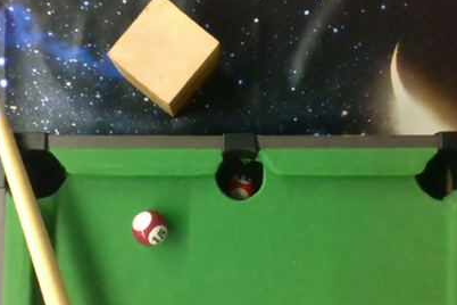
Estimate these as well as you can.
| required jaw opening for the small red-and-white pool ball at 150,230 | 24 mm |
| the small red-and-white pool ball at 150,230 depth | 340 mm |
